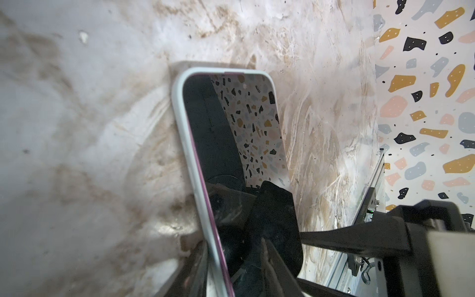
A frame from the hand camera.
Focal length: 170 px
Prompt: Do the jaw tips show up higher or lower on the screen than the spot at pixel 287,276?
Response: higher

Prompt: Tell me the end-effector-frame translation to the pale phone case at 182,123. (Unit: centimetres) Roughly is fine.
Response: 2 centimeters left / 6 centimeters up / 2 centimeters forward

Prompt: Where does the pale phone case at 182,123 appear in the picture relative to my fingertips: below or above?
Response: above

